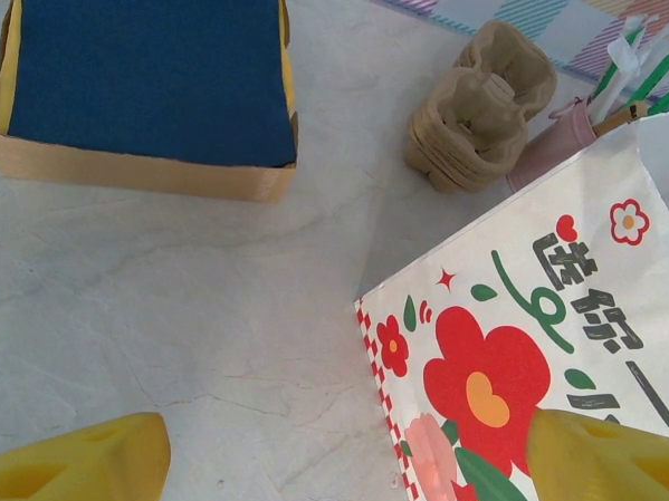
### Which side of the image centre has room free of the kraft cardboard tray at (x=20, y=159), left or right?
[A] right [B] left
[A]

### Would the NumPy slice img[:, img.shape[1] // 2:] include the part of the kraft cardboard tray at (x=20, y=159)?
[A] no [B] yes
[A]

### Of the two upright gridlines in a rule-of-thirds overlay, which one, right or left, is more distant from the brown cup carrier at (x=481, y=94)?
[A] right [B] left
[B]

